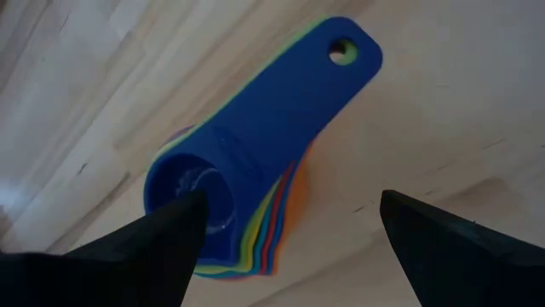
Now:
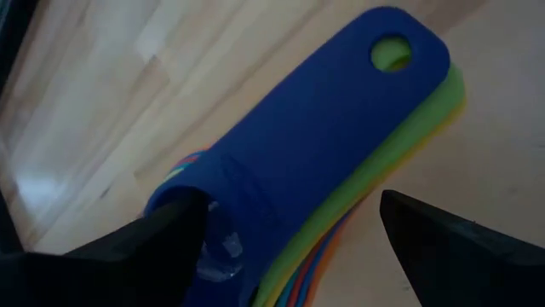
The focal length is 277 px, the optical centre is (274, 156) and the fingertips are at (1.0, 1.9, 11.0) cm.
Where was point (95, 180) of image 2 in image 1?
[73, 156]
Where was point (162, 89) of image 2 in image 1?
[139, 61]
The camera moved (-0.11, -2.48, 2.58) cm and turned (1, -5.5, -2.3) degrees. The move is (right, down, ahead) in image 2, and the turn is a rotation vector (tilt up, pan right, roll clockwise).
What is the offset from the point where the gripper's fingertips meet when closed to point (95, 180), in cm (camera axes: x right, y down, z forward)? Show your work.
In image 1: (73, 156)
Lens distortion: small
Corrected for the turn = (73, 156) rotated by (-1, 5.5, 2.3) degrees = (111, 154)
Disparity in y = 154 - 180 = -26 px
Pixels from centre = 154 - 156 = -2 px
Depth = (focal length × move down - pixels from centre × move ahead) / disparity = (277 × (-2.48) - (-2) × 2.58) / (-26) = (-686.96 - (-5.16)) / (-26) = -681.8 / (-26) = 26.2 cm
Right of the camera ≈ -17.1 cm
Down from the camera ≈ 2.3 cm
Offset = (right, down, depth) - fingertips = (-17.1, 2.3, 26.2) - (1.0, 1.9, 11.0) = (-18.1, 0.4, 15.2) cm
Would the fingertips close on that exact spot? no
